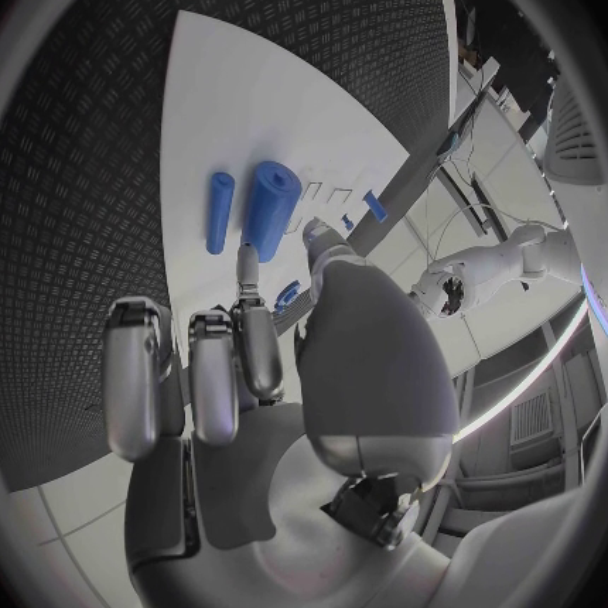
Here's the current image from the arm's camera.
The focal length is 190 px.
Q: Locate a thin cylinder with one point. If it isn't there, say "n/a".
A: (219,209)
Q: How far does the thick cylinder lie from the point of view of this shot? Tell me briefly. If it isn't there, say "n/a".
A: Depth: 113 mm.
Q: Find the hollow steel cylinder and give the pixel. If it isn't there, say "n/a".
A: n/a
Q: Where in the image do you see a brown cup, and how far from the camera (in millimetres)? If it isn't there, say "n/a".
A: n/a
